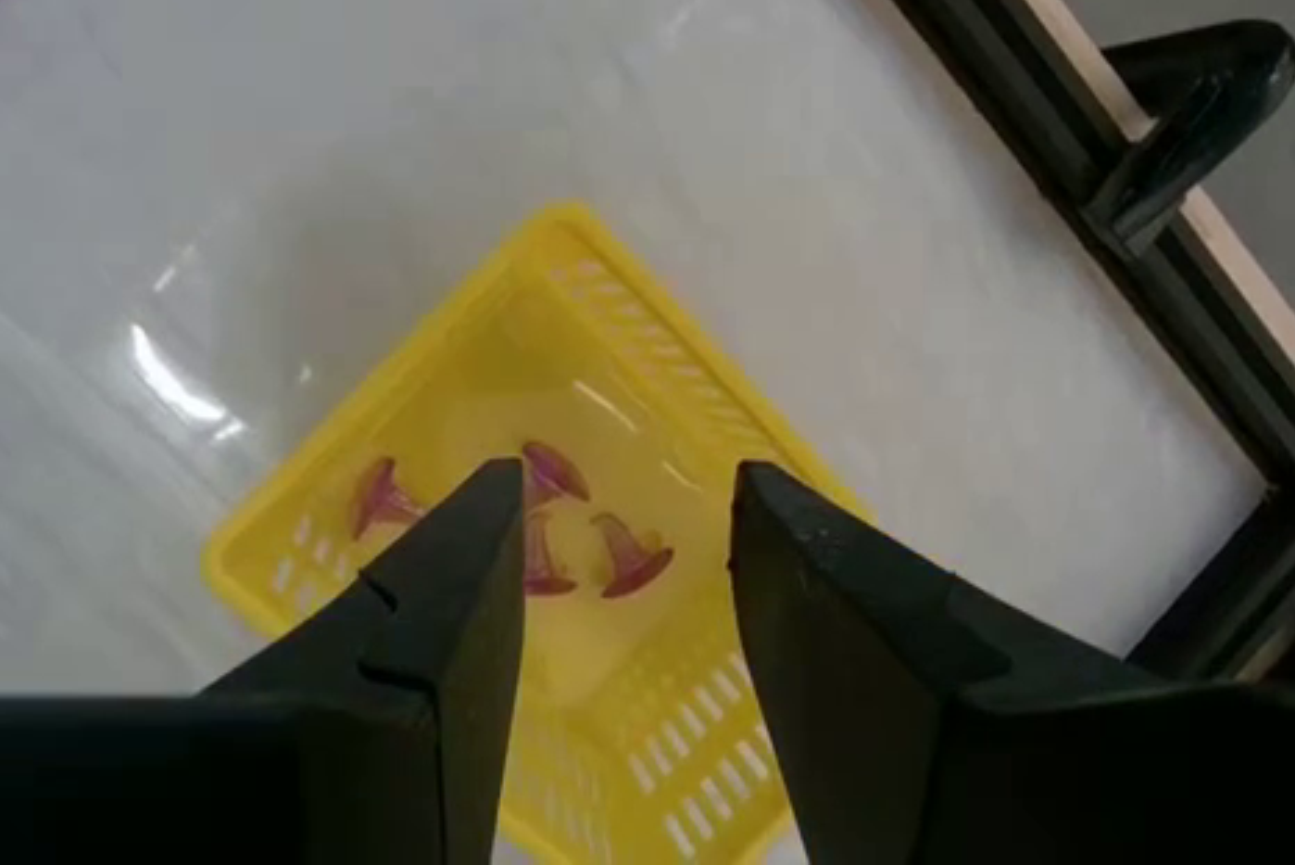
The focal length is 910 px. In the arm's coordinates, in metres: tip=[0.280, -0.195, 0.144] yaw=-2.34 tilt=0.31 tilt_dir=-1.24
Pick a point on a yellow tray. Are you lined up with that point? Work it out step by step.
Yellow tray: pixel (471, 379)
Going straight down, the gripper lands at: (521, 383)
Gap right in the image ~ -0.014 m
Gap up in the image ~ 0.002 m
Image right, in the arm's axes = (cos(yaw), sin(yaw)) = (cos(-2.34), sin(-2.34)) = (-0.696, -0.718)
Image up, in the arm's axes = (-sin(yaw), cos(yaw)) = (0.718, -0.696)
Move = gap right * image right + gap up * image up = -0.014 * (-0.696, -0.718) + 0.002 * (0.718, -0.696) = (0.011, 0.009) m
Target = tip + move = (0.280, -0.195) + (0.011, 0.009) = (0.291, -0.186) m
Distance to move = sqrt(0.011**2 + 0.009**2) = 0.014 m
Lined up (within 0.02 m)? 0.014 < 0.02, so yes
